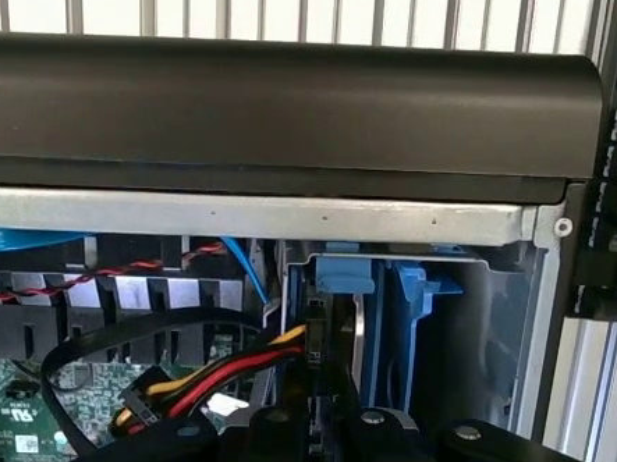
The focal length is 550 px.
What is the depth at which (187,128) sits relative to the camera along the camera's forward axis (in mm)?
131

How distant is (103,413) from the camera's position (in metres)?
0.31

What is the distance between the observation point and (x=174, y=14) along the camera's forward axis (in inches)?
11.19

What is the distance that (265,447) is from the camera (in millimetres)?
95

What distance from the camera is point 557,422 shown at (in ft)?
1.18

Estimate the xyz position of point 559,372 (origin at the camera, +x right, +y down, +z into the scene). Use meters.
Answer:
(0.155, 0.088, 0.350)

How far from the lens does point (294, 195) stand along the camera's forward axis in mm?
138

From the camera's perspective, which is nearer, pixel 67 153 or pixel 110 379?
pixel 67 153

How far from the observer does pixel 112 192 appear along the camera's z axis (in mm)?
134

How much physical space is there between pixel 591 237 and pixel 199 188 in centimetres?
24.2

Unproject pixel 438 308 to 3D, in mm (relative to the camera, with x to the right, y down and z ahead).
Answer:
(52, 31, 226)

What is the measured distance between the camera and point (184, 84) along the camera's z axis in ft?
0.43

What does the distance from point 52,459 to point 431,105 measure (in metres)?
0.31

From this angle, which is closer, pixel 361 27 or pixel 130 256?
pixel 130 256

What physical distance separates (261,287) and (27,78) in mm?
111

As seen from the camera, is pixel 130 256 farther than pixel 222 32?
No

